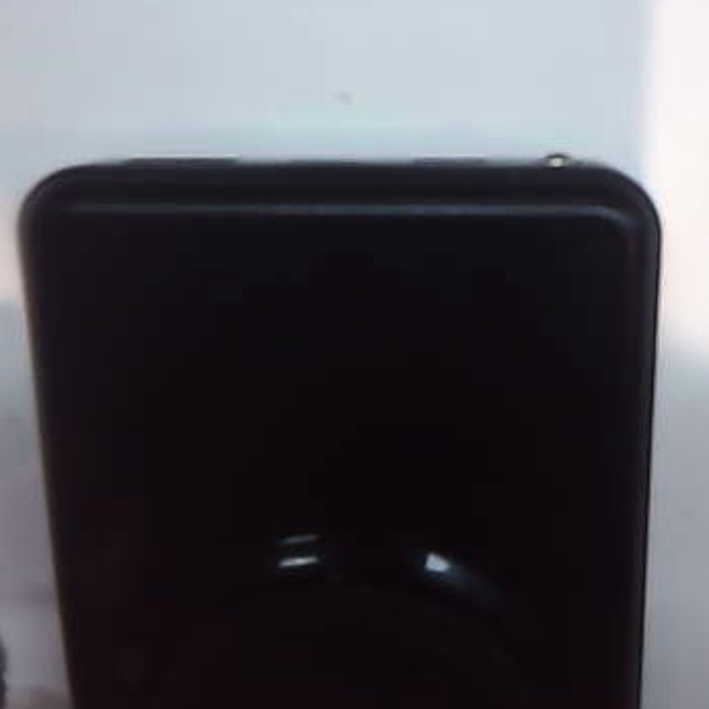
range to the power bank at pixel x=338, y=428 from gripper tips: 2 centimetres
